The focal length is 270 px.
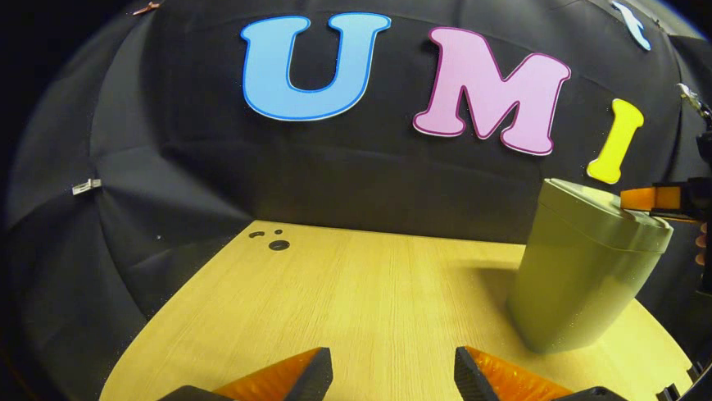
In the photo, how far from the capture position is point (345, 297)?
18.64 inches

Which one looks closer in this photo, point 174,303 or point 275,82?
point 174,303

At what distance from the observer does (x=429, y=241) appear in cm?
72.3

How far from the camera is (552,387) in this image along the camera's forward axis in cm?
6.1

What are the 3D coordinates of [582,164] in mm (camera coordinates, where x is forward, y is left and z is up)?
(473, -553, 132)

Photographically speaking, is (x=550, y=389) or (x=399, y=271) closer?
(x=550, y=389)

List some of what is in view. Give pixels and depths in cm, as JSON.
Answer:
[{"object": "black cloth wall", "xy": [372, 171], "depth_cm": 63.1}, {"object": "wooden table", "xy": [372, 303], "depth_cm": 45.7}, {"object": "olive-green garbage bin", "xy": [581, 282], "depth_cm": 22.9}]

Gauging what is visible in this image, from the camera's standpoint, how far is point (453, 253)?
652 mm

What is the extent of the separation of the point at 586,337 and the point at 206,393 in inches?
19.99

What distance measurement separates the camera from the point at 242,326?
14.50 inches

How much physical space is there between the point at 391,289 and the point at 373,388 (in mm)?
254

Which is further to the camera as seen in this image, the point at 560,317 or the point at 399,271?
the point at 399,271

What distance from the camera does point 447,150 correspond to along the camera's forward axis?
57.9 cm

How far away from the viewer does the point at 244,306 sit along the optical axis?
1.390ft

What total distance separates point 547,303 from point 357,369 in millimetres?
310

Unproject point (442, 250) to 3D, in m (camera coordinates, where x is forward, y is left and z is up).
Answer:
(0.672, -0.236, -0.152)

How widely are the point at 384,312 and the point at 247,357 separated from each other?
257 millimetres

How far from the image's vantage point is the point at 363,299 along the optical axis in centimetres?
46.8
